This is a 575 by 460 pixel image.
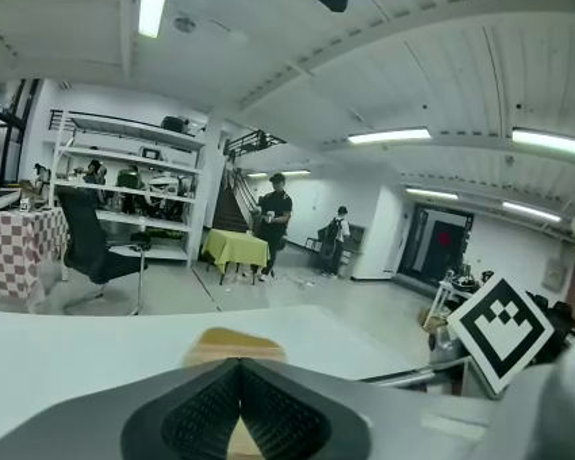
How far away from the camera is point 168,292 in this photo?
6.096 feet

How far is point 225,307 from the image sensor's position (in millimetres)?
1950

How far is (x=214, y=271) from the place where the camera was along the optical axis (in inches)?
115.56

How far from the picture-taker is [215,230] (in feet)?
9.03

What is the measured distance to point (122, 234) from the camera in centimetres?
244.9

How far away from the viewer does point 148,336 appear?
24.1cm

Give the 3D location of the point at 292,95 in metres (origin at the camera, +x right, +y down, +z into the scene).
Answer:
(0.155, -2.071, 2.972)

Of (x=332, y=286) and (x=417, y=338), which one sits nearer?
(x=417, y=338)

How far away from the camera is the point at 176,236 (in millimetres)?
3141

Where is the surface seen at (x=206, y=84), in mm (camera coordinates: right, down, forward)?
(-1176, -2409, 2840)

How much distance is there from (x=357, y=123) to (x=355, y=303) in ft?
9.99

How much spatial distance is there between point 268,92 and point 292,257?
3513 mm

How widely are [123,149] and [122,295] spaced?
5964 millimetres

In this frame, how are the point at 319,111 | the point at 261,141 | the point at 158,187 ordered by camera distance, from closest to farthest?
the point at 158,187, the point at 319,111, the point at 261,141

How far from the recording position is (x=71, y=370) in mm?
121

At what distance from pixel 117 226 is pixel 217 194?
2.99 meters

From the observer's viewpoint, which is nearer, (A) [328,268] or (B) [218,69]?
(B) [218,69]
